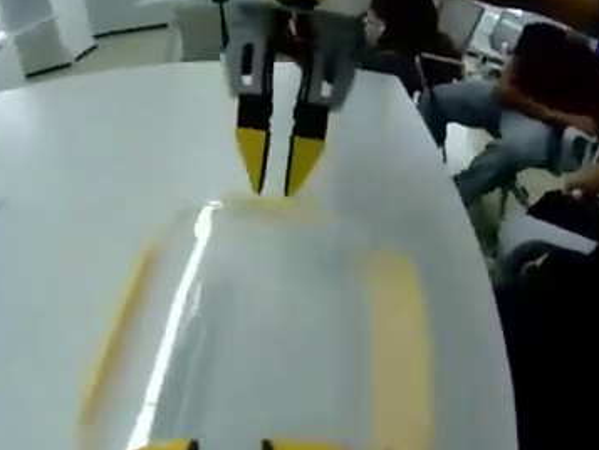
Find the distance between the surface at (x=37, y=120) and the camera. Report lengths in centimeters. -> 50.7 centimeters.
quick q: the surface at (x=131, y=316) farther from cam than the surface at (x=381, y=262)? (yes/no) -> No.
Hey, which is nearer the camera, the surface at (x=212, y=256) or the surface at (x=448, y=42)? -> The surface at (x=212, y=256).
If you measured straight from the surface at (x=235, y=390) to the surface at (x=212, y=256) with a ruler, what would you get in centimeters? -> 12.3 centimeters.
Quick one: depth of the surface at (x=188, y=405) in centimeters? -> 20.4 centimeters.
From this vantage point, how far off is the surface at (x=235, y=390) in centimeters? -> 21.6 centimeters.
